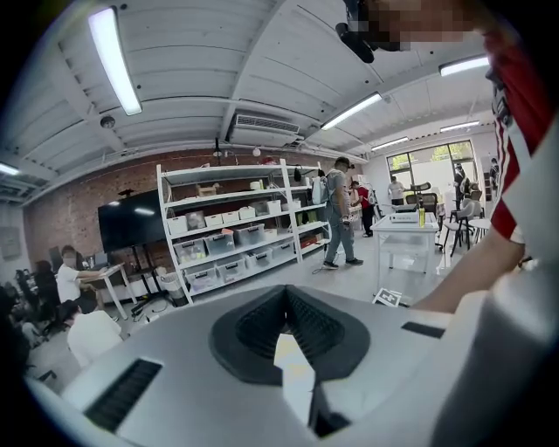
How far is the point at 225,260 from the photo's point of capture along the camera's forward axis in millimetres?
1827

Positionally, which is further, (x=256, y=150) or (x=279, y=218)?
(x=279, y=218)

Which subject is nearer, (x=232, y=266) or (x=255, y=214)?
(x=232, y=266)

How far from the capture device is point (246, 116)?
66.81 inches

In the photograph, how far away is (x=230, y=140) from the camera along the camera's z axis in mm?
2213

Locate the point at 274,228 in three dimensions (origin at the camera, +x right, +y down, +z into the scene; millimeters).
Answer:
(-181, 131, 2840)

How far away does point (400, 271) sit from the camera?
137.8 cm

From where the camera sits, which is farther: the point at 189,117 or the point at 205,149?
the point at 205,149

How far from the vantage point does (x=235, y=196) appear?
2.04m

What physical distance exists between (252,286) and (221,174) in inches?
73.25

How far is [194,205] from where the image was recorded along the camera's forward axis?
1967 mm

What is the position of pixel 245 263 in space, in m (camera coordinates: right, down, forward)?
(-0.587, 0.649, 1.989)

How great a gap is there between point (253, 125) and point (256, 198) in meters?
1.37

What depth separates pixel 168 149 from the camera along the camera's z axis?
68.22 inches

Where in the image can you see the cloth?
(293, 359)

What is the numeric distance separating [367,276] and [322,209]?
176.4 cm

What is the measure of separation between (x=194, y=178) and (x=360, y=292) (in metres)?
2.83

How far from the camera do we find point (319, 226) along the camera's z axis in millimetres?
2744
